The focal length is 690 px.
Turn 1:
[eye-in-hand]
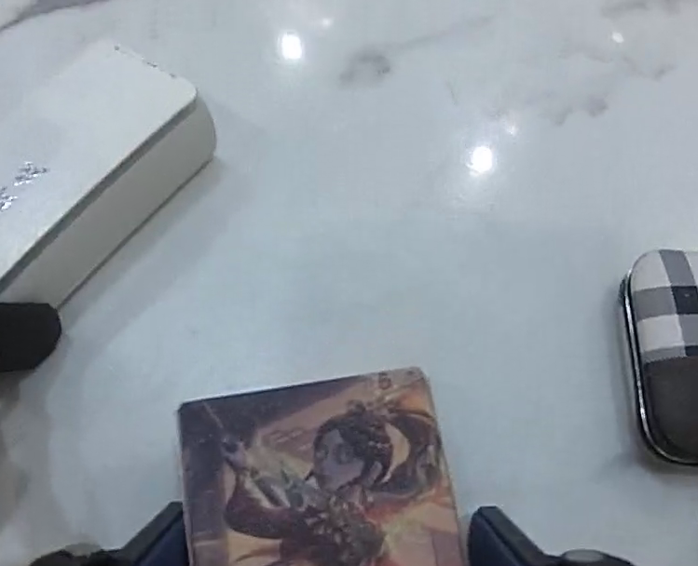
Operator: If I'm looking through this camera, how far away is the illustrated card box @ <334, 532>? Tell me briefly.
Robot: About 122 mm from the camera.
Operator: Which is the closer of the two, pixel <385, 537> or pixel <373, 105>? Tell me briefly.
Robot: Pixel <385, 537> is closer.
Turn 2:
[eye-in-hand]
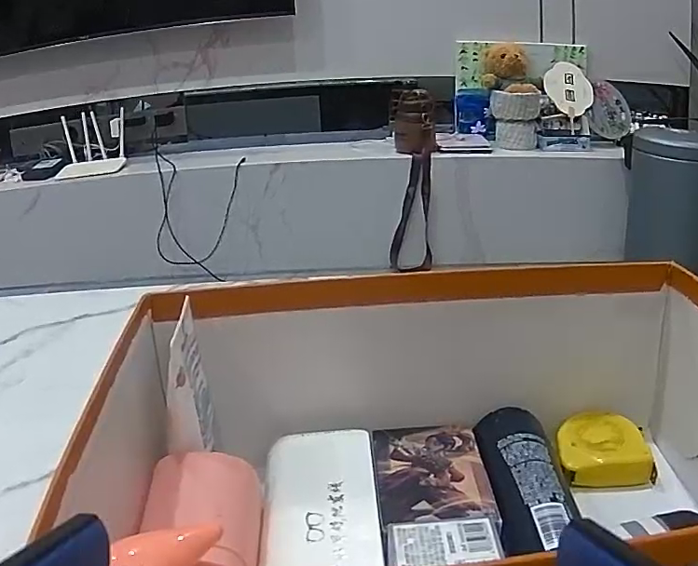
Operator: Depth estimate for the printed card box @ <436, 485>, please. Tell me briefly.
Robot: I'd estimate 331 mm.
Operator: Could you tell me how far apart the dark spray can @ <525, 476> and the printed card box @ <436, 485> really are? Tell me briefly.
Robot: 44 mm
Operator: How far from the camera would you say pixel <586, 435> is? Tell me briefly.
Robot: Estimated at 367 mm.
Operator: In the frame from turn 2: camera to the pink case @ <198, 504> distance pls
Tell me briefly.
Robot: I'd say 280 mm.
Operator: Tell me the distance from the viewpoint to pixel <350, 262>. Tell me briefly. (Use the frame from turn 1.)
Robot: 193 mm from the camera.
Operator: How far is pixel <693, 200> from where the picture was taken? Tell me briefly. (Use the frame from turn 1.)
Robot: Roughly 209 mm.
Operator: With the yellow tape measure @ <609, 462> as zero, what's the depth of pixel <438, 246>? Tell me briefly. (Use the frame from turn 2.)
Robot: By about 1498 mm.
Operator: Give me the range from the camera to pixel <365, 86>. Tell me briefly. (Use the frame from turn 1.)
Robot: Around 226 mm.
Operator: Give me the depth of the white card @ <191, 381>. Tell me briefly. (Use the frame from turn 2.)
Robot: About 311 mm from the camera.
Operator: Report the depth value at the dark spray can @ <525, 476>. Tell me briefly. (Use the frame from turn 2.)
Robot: 322 mm or so.
